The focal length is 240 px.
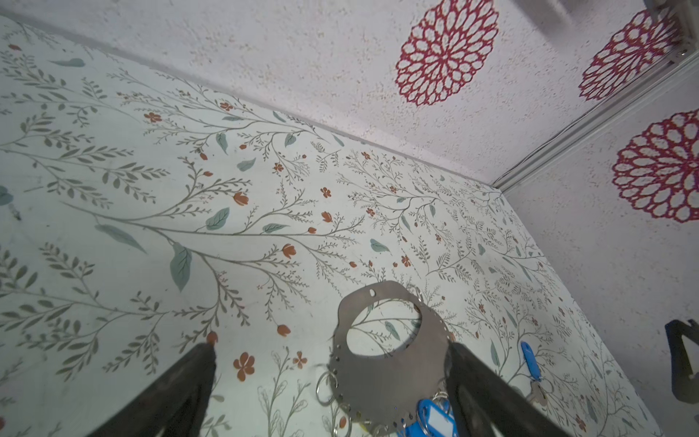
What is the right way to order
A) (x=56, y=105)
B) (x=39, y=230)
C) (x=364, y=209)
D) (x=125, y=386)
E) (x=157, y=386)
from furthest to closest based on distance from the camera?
(x=364, y=209), (x=56, y=105), (x=39, y=230), (x=125, y=386), (x=157, y=386)

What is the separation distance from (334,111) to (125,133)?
322 mm

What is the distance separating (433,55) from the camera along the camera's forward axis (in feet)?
1.36

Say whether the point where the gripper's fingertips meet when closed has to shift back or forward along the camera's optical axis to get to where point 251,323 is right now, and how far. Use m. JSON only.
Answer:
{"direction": "forward", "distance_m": 0.112}

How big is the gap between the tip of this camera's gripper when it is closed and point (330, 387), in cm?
14.4

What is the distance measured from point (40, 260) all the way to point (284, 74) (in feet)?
1.16

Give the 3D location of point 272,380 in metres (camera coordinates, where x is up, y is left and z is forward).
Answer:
(-0.121, 0.044, 0.192)

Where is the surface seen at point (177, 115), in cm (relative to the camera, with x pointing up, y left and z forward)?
(11.1, 17.6, 28.7)

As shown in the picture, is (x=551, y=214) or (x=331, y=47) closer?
(x=331, y=47)

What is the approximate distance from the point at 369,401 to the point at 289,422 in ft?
0.24

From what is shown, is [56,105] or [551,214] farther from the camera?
[551,214]

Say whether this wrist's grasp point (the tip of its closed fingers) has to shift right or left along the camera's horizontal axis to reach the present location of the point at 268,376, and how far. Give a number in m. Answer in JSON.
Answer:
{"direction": "left", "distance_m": 0.046}

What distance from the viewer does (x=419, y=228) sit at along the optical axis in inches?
15.73

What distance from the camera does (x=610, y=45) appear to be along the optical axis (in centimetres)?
46.2

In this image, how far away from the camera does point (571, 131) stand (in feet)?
2.01

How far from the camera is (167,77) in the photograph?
313 mm

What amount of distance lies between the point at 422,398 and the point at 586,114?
0.75 m

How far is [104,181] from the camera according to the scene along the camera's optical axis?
8.31 inches

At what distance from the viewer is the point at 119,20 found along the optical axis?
0.988 ft

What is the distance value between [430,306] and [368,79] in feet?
1.17

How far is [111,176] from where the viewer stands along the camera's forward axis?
216 millimetres

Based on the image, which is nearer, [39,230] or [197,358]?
[197,358]

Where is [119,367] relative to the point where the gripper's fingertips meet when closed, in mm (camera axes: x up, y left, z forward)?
(-40, 132, 62)

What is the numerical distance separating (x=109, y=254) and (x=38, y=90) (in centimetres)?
17.7

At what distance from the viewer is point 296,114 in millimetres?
442

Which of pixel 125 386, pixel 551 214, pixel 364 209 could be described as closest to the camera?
pixel 125 386

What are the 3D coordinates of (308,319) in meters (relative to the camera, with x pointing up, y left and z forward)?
(-0.091, 0.019, 0.231)
